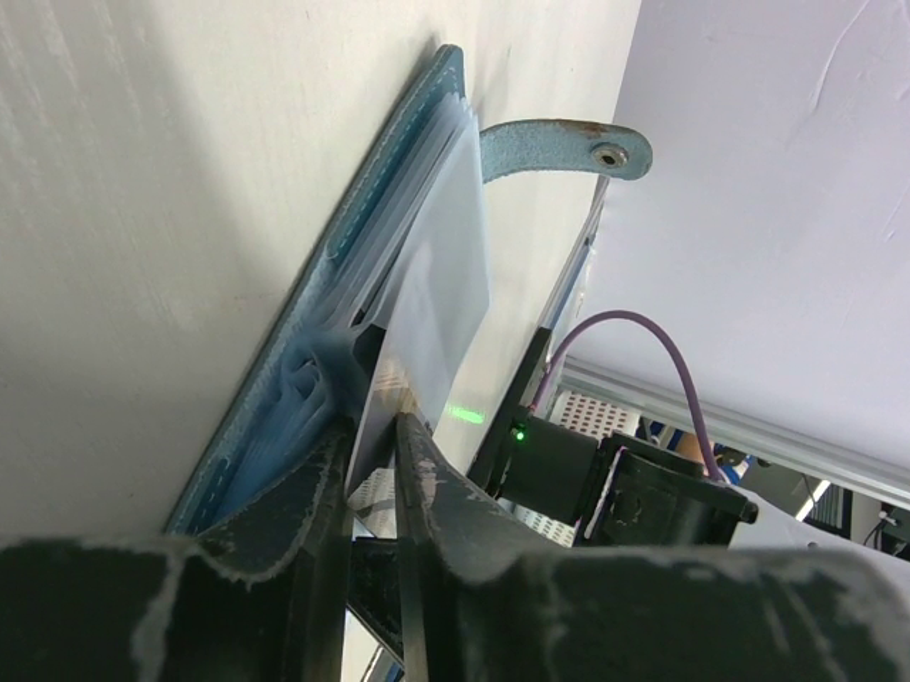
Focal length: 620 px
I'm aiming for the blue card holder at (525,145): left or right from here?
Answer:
right
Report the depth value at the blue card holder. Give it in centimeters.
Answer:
17.3 cm
